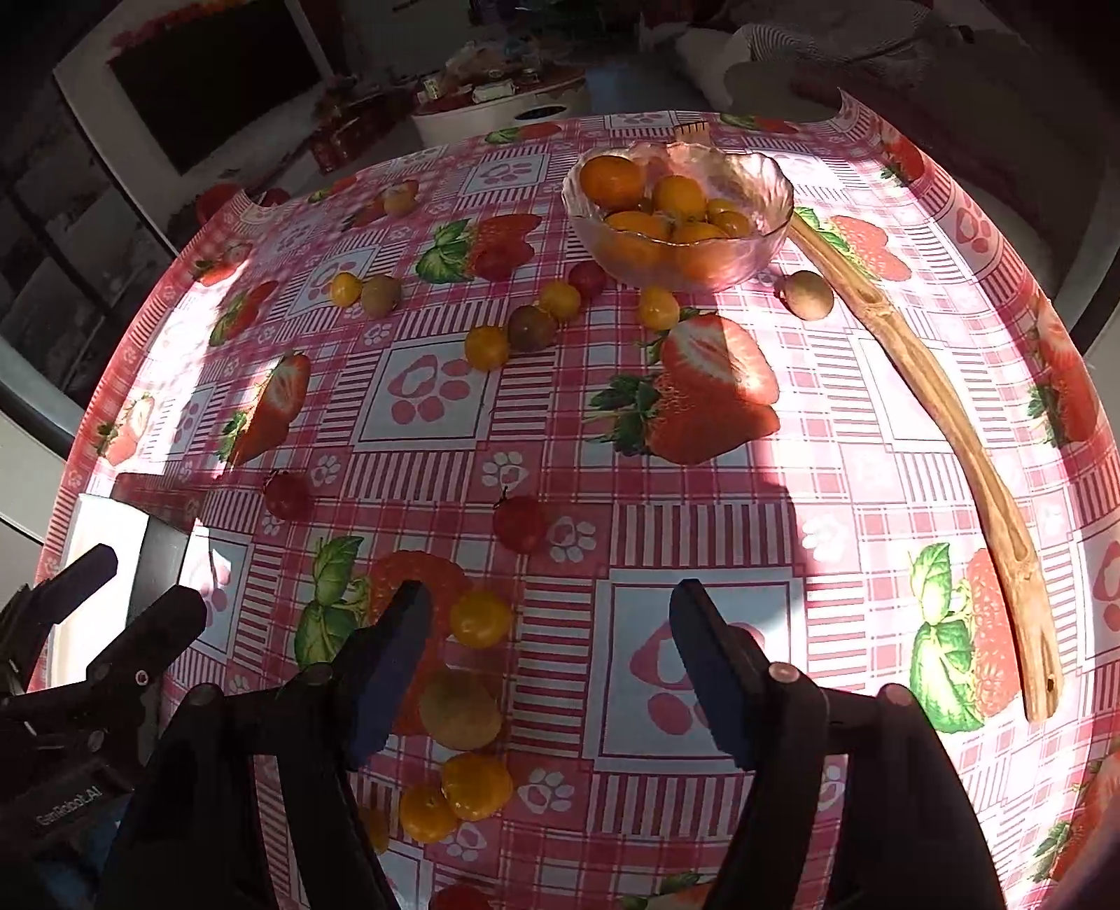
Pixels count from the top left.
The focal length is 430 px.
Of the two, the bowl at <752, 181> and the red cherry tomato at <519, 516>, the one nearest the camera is the red cherry tomato.
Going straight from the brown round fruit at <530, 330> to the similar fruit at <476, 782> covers 18.0 cm.
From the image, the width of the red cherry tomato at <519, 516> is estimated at 1.9 cm.
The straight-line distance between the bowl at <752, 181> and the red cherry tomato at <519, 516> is 23.1 cm.
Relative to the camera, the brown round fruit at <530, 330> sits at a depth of 18.8 cm.
